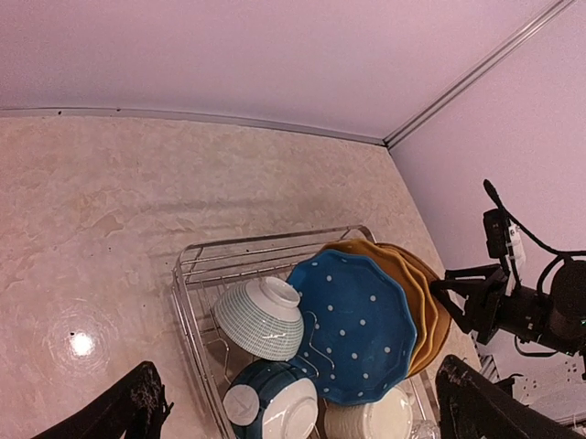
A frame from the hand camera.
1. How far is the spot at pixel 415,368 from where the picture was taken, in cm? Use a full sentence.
Looking through the camera, the spot at pixel 415,368 is about 34.2 cm away.
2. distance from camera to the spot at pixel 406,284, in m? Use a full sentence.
The z-distance from the camera to the spot at pixel 406,284 is 0.351 m.
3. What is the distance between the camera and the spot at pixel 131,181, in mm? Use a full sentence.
Looking through the camera, the spot at pixel 131,181 is about 420 mm away.
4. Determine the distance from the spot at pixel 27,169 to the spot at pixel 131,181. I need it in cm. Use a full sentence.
As the crow flies, the spot at pixel 27,169 to the spot at pixel 131,181 is 15.8 cm.
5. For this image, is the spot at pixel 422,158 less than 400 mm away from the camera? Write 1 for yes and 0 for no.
0
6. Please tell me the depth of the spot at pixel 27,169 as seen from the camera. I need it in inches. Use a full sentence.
In camera coordinates, the spot at pixel 27,169 has a depth of 12.9 in.
